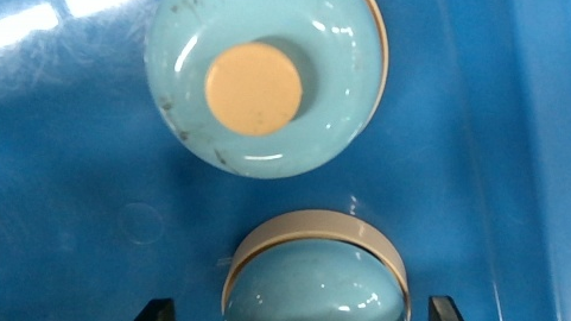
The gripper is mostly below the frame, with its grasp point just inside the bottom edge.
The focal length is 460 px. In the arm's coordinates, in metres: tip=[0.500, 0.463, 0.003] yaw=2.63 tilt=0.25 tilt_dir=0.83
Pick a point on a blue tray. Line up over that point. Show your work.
Blue tray: at (84, 215)
Spot straight below the gripper: (301, 308)
Offset right in the image: about -0.073 m
Offset up in the image: about 0.035 m
Image right, in the arm's axes = (cos(yaw), sin(yaw)) = (cos(2.63), sin(2.63)) = (-0.872, 0.490)
Image up, in the arm's axes = (-sin(yaw), cos(yaw)) = (-0.490, -0.872)
Move = offset right * image right + offset up * image up = -0.073 * (-0.872, 0.490) + 0.035 * (-0.490, -0.872) = (0.047, -0.066) m
Goal = tip + move = (0.500, 0.463) + (0.047, -0.066) = (0.547, 0.397) m
Distance to move = sqrt(0.047^2 + (-0.066)^2) = 0.081 m
Already lined up (within 0.02 m)? 0.081 >= 0.02, so no
